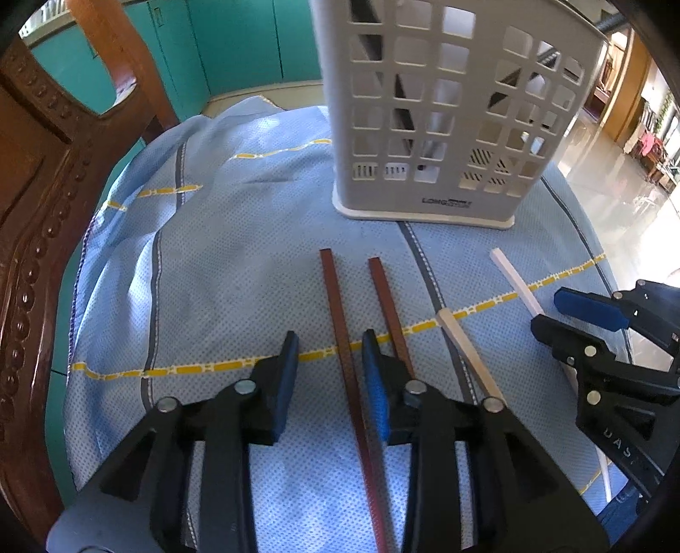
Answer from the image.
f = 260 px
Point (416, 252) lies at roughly 15.2 centimetres from the camera.
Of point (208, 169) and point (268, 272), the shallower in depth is point (268, 272).
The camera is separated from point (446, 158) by 11.8 centimetres.
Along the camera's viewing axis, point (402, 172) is 13.2 centimetres out.
